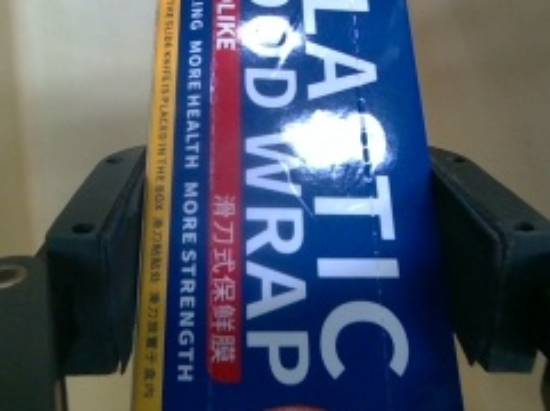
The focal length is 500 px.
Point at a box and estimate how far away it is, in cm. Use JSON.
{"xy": [295, 332], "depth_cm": 7.4}
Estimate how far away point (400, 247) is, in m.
0.08
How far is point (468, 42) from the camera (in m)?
0.13
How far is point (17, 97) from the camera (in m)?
0.21
